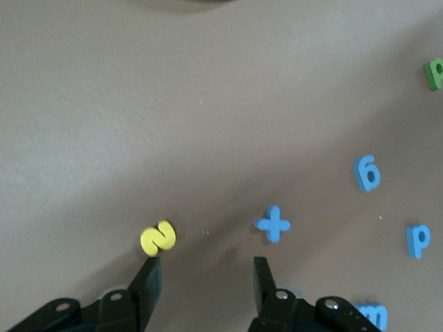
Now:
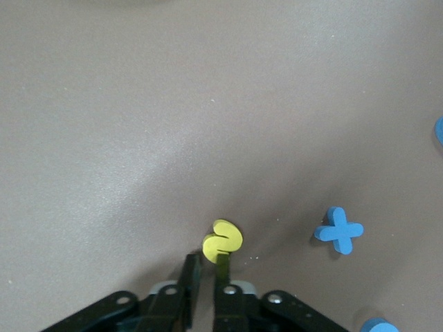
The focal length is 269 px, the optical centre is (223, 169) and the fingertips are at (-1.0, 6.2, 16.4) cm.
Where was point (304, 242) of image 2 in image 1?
[246, 228]
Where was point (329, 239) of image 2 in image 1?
[264, 229]
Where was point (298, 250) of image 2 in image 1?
[240, 234]
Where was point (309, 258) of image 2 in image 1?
[247, 241]
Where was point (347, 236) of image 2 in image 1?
[277, 229]
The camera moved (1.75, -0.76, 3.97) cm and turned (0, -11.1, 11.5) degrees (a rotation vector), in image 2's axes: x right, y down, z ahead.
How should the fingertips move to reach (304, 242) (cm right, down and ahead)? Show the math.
In image 1: (246, 228)
Lens distortion: small
With the camera's turn undone = (246, 228) rotated by (0, 11.1, -11.5) degrees = (312, 219)
Parallax in y = 219 - 242 = -23 px
Pixels from centre = 219 - 169 = 50 px
Depth = (focal length · move down - pixels from centre · move ahead) / parallax = (269 · (-0.76) - 50 · 3.97) / (-23) = (-204.44 - 198.5) / (-23) = -402.94 / (-23) = 17.5 cm
Right of the camera = (x - centre x) · depth / focal length = (304 - 223) · 17.5 / 269 = 5.3 cm
Down from the camera = (y - centre y) · depth / focal length = (242 - 169) · 17.5 / 269 = 4.7 cm
From the fingertips = (right, down, depth) - fingertips = (5.3, 4.7, 17.5) - (-1.0, 6.2, 16.4) = (6.3, -1.5, 1.1) cm
If I closed now, would that point be between the fingertips? no
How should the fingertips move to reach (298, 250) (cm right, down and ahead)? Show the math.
In image 1: (240, 234)
Lens distortion: small
With the camera's turn undone = (240, 234) rotated by (0, 11.1, -11.5) degrees = (307, 226)
Parallax in y = 226 - 250 = -24 px
Pixels from centre = 226 - 169 = 57 px
Depth = (focal length · move down - pixels from centre · move ahead) / parallax = (269 · (-0.76) - 57 · 3.97) / (-24) = (-204.44 - 226.29) / (-24) = -430.73 / (-24) = 17.9 cm
Right of the camera = (x - centre x) · depth / focal length = (298 - 223) · 17.9 / 269 = 5.0 cm
Down from the camera = (y - centre y) · depth / focal length = (250 - 169) · 17.9 / 269 = 5.4 cm
From the fingertips = (right, down, depth) - fingertips = (5.0, 5.4, 17.9) - (-1.0, 6.2, 16.4) = (6.0, -0.8, 1.5) cm
If I closed now, would that point be between the fingertips? no
